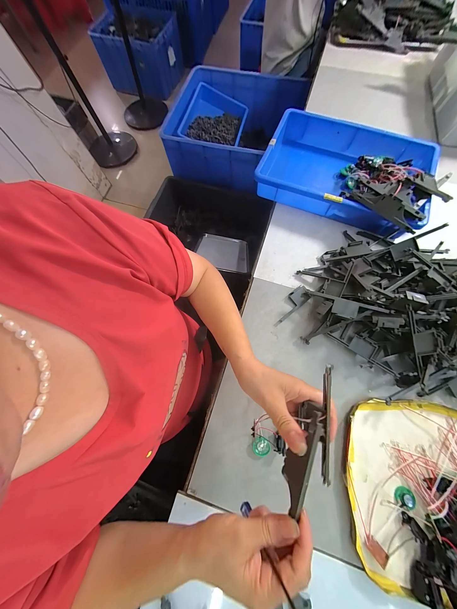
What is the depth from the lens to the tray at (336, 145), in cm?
46.0
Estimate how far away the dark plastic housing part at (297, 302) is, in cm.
39.5
